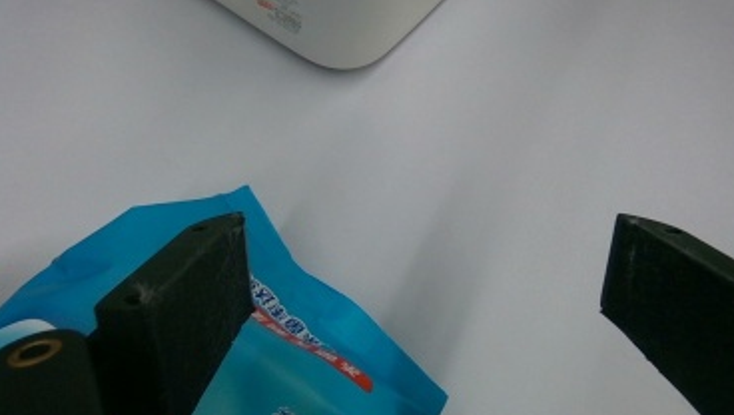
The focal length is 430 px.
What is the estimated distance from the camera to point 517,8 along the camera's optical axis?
0.262 metres

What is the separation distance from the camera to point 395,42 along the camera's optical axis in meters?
0.226

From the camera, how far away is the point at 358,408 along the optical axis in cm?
11.8

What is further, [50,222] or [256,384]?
[50,222]

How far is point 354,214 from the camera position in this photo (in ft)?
0.663

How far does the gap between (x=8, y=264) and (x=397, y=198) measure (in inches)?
6.47

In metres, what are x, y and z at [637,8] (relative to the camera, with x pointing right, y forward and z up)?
(0.177, 0.272, 0.130)

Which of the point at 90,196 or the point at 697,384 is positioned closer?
the point at 697,384

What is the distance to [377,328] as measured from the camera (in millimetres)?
152

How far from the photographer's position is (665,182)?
22.4 centimetres

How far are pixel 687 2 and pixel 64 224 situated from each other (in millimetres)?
385

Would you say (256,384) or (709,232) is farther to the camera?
(709,232)

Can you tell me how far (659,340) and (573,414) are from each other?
0.386ft

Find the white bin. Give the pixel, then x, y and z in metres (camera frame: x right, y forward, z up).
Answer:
(354, 14), at (-0.005, 0.181, 0.081)

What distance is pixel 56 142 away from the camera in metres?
0.204

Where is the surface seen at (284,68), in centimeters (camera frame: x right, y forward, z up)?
(-4.3, 23.0, 7.3)

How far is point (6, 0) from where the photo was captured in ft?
0.764

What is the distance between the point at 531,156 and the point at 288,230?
0.424 feet
